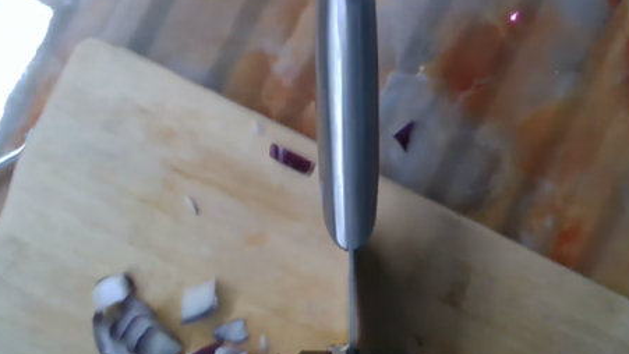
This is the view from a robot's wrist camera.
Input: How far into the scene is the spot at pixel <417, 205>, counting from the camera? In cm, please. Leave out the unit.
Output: 28.3
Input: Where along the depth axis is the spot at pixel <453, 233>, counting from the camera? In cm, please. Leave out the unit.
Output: 28.1
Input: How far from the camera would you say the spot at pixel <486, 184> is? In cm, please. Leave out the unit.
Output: 29.7
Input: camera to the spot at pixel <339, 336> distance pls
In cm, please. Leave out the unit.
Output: 28.2
